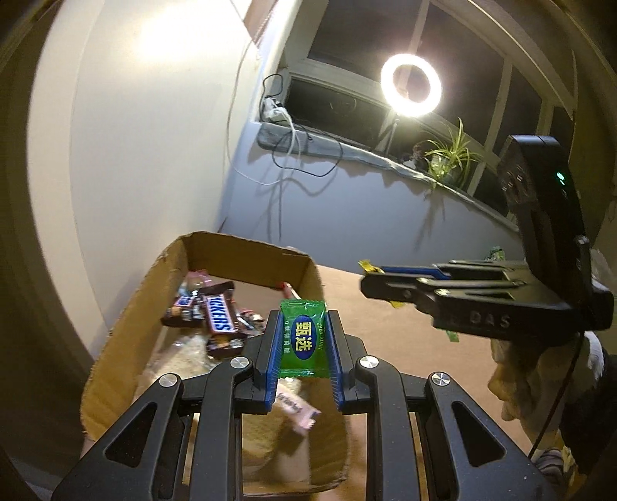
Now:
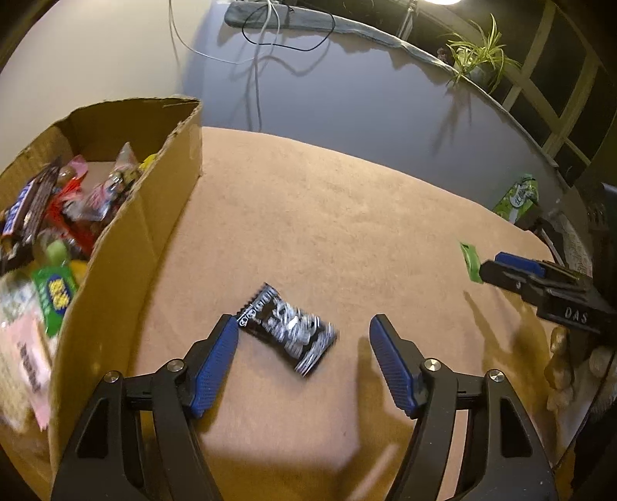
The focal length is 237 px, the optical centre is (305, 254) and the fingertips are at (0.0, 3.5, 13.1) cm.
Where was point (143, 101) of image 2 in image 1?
[264, 245]
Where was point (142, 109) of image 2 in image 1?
[261, 251]
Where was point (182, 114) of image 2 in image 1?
[297, 261]
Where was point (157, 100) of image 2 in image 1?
[277, 248]
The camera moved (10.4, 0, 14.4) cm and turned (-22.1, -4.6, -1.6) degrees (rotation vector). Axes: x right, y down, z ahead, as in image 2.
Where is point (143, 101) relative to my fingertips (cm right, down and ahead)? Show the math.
In image 1: (264, 245)
Lens distortion: too large to triangulate
Depth ≈ 12.4 cm
Right of the camera ≈ -12.8 cm
Down from the camera ≈ -12.1 cm
From the fingertips = (right, down, depth) - fingertips = (-12.8, -12.1, 12.4) - (0.0, 3.5, 13.1) = (-12.8, -15.6, -0.7) cm
If I closed now, would that point be between the fingertips? no
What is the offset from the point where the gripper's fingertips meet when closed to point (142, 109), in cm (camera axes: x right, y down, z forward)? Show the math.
In image 1: (261, 251)
Lens distortion: too large to triangulate
Depth ≈ 12.9 cm
Right of the camera ≈ -13.1 cm
Down from the camera ≈ -11.6 cm
From the fingertips = (right, down, depth) - fingertips = (-13.1, -11.6, 12.9) - (0.0, 3.5, 13.1) = (-13.1, -15.1, -0.2) cm
If I closed now, would that point be between the fingertips? no
